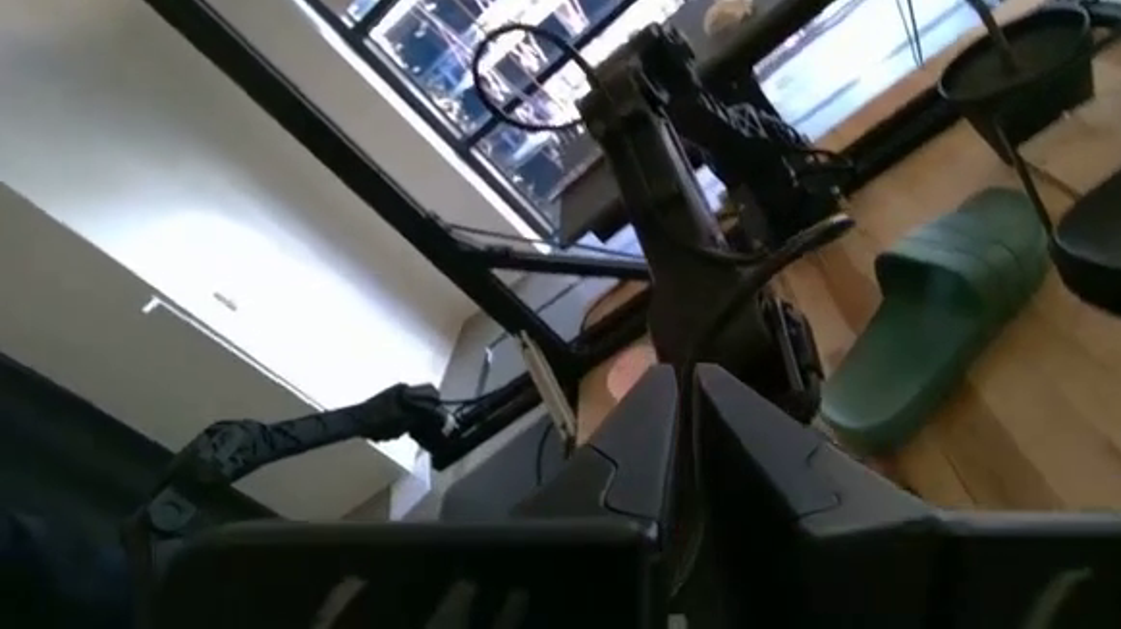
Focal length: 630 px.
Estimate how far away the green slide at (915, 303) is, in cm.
50.0
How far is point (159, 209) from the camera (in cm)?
289.0
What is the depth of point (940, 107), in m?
0.733
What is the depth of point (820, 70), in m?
3.204
